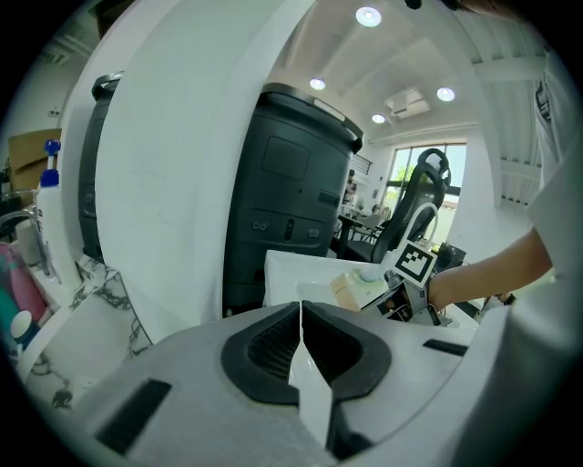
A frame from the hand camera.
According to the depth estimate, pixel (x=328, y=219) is 605 millimetres from the camera.
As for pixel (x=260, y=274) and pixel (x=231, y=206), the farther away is pixel (x=260, y=274).
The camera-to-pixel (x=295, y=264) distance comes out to 405 millimetres.
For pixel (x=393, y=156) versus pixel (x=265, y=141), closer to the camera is pixel (x=265, y=141).
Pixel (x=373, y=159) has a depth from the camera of 5840 millimetres.
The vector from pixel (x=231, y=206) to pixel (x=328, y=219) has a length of 402 millimetres.
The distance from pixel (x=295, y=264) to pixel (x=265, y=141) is 407 millimetres.
